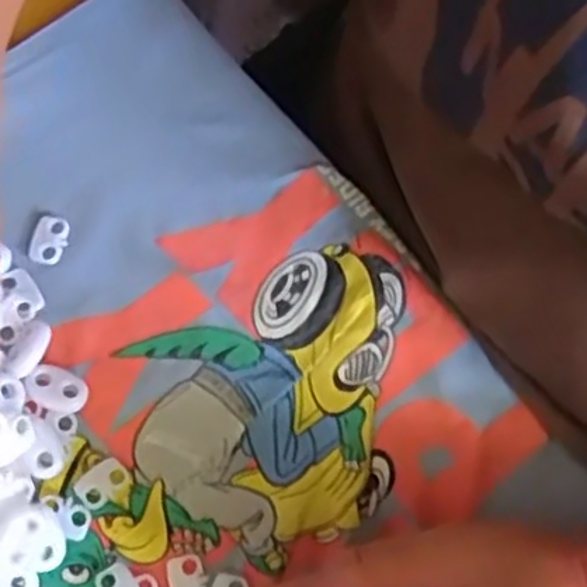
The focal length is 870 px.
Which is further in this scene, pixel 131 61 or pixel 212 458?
pixel 131 61

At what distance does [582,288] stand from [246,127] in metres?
0.139

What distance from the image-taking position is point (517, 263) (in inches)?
11.68

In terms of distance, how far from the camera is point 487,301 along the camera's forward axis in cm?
30.2

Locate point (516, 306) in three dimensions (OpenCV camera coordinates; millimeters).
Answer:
(72, 5, 297)

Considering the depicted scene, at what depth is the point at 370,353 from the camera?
322 millimetres

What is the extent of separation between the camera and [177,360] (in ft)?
1.017

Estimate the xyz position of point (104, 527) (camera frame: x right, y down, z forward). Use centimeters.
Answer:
(-6.5, 8.0, 28.8)

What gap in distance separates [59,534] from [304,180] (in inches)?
6.16

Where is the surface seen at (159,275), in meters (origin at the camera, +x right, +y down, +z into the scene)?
(-0.050, -0.006, 0.317)

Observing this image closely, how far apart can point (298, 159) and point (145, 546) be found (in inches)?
6.10

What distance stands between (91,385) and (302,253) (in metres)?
0.092

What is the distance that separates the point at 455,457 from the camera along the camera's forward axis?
12.48 inches

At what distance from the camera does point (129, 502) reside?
0.293 m

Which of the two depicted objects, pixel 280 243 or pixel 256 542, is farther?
pixel 280 243

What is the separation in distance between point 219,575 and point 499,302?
0.131m

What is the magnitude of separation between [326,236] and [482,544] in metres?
0.125

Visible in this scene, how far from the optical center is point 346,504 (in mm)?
303

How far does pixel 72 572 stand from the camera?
0.284 m

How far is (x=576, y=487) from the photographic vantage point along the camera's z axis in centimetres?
32.1
